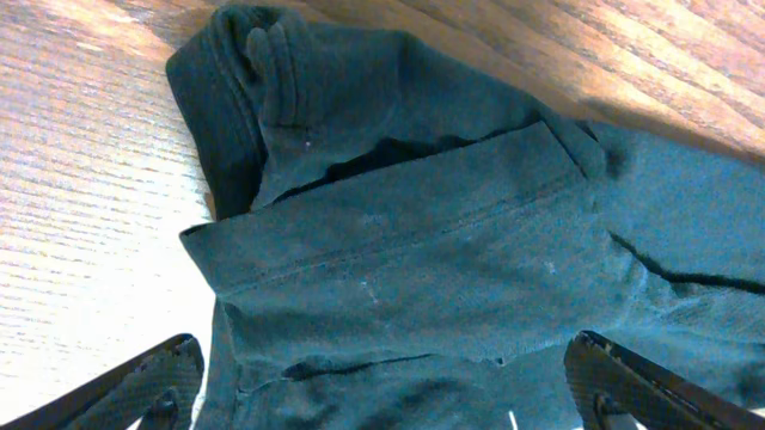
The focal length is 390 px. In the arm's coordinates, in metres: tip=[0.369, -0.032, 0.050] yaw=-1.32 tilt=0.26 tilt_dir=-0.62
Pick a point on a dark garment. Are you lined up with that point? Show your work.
Dark garment: pixel (456, 227)
Where the gripper would land: (360, 285)
Gap right in the picture ≈ 0.033 m
Gap up in the picture ≈ 0.019 m
Picture right, in the arm's axes = (cos(yaw), sin(yaw)) = (cos(-1.32), sin(-1.32)) = (0.248, -0.969)
Picture up, in the arm's axes = (-sin(yaw), cos(yaw)) = (0.969, 0.248)
Move = gap right * picture right + gap up * picture up = 0.033 * (0.248, -0.969) + 0.019 * (0.969, 0.248) = (0.027, -0.027) m
Goal = tip + move = (0.369, -0.032) + (0.027, -0.027) = (0.396, -0.059) m
Distance to move = sqrt(0.027^2 + (-0.027)^2) = 0.038 m
Lined up (within 0.02 m)? 0.038 >= 0.02, so no
